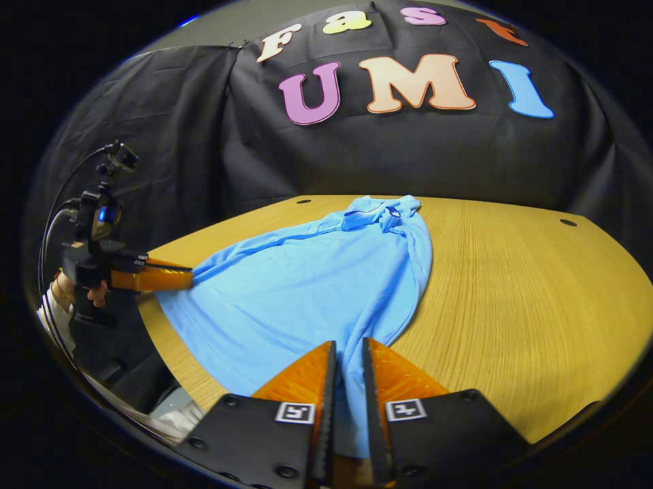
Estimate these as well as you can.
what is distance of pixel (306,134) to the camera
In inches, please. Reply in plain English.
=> The z-distance from the camera to pixel (306,134) is 29.6 in.
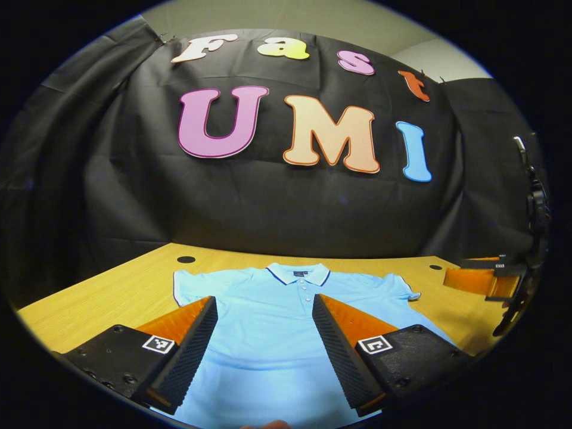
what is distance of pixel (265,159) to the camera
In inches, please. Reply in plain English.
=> The z-distance from the camera to pixel (265,159) is 22.3 in.
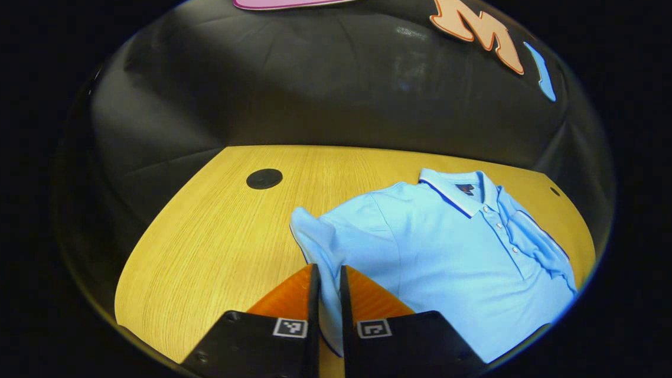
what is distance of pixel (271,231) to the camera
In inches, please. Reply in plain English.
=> The z-distance from the camera to pixel (271,231) is 7.0 in.
